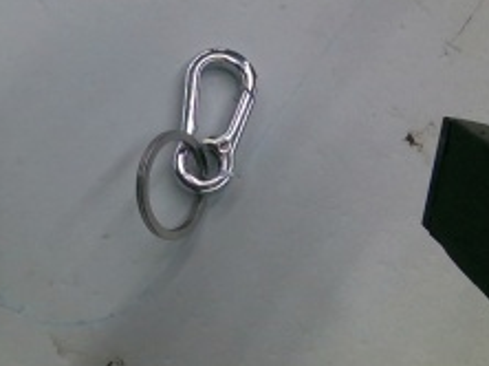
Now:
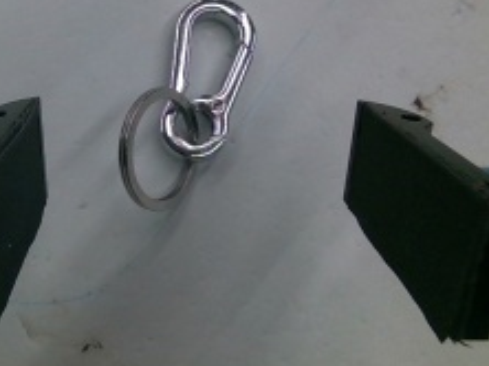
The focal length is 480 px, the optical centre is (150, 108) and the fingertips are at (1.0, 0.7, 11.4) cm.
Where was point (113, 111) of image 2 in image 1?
[131, 151]
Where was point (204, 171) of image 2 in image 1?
[213, 204]
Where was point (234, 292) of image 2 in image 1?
[244, 314]
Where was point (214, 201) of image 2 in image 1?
[223, 231]
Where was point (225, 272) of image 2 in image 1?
[235, 296]
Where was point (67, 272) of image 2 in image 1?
[92, 295]
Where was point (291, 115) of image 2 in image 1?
[292, 152]
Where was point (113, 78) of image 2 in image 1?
[130, 122]
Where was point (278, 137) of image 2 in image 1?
[281, 173]
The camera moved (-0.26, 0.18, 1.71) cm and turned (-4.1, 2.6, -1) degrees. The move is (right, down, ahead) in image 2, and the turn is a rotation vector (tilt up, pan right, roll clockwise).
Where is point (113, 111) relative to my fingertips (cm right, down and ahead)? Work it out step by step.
Match in image 1: (131, 151)
Lens distortion: small
Without the rotation = (131, 151) rotated by (4.1, -2.6, 1) degrees = (109, 116)
Disparity in y = 116 − 111 = 5 px, too small to triangulate
Estimated depth ≈ 13.2 cm
Right of the camera = (x − centre x) × depth / focal length = (113 − 150) × 13.2 / 480 = -1.0 cm
Down from the camera = (y − centre y) × depth / focal length = (111 − 108) × 13.2 / 480 = 0.1 cm
From the fingertips = (right, down, depth) − fingertips = (-1.0, 0.1, 13.2) − (1.0, 0.7, 11.4) = (-2.0, -0.6, 1.8) cm
If I closed now, would that point be between the fingertips? no
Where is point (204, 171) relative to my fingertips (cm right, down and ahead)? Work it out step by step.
Match in image 1: (213, 204)
Lens distortion: small
Without the rotation = (213, 204) rotated by (4.1, -2.6, 1) degrees = (189, 169)
Disparity in x = 189 − 204 = -15 px
Pixels from centre = 189 − 150 = 39 px
Depth = (focal length × move right − pixels from centre × move ahead) / disparity = (480 × (-0.26) − 39 × 1.71) / (-15) = (-124.8 − 66.69) / (-15) = -191.49 / (-15) = 12.8 cm
Right of the camera = (x − centre x) × depth / focal length = (204 − 150) × 12.8 / 480 = 1.4 cm
Down from the camera = (y − centre y) × depth / focal length = (171 − 108) × 12.8 / 480 = 1.7 cm
From the fingertips = (right, down, depth) − fingertips = (1.4, 1.7, 12.8) − (1.0, 0.7, 11.4) = (0.4, 1.0, 1.4) cm
If I closed now, would that point be between the fingertips? maybe
